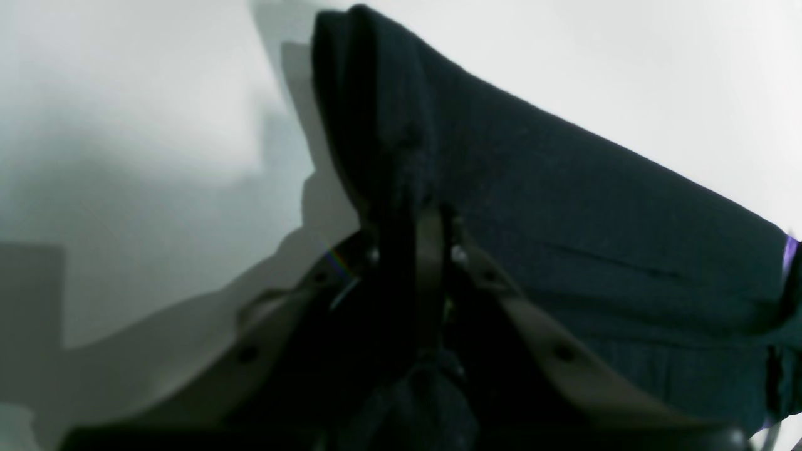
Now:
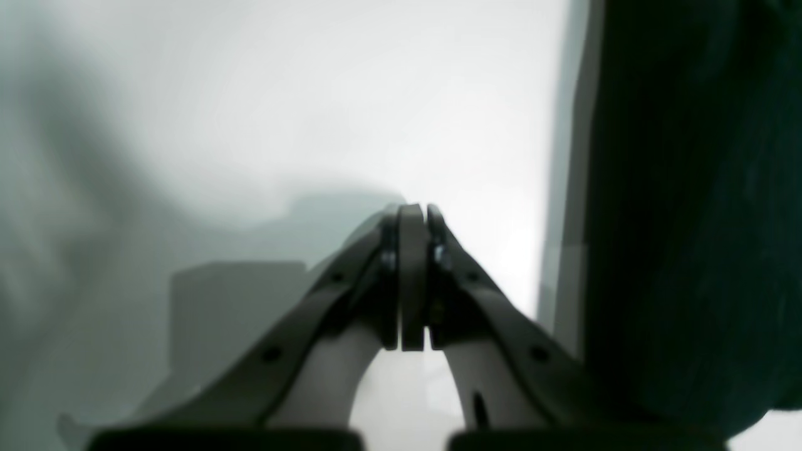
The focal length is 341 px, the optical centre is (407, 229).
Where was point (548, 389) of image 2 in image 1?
on the gripper
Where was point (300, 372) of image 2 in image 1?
on the gripper
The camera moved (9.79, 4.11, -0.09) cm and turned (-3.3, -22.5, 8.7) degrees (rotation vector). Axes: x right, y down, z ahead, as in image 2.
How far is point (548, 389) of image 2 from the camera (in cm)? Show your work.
Same point in image 1: it moves with the camera, so can't triangulate
Estimated depth ~ 5.3 cm
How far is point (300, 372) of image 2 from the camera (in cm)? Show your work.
Same point in image 1: it moves with the camera, so can't triangulate
Estimated depth ~ 5.7 cm
